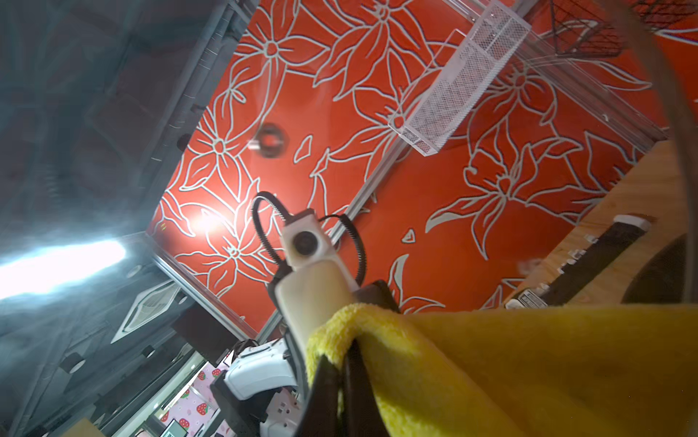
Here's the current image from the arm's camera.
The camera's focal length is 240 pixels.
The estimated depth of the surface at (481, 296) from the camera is 653 mm.
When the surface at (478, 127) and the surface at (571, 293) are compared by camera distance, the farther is the surface at (478, 127).
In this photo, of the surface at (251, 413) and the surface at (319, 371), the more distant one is the surface at (251, 413).
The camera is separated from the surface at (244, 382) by 413 mm.
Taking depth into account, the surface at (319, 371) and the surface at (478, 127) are 680 mm apart.
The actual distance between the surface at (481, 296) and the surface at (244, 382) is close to 593 mm.
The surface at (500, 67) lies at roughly 449 mm from the camera.
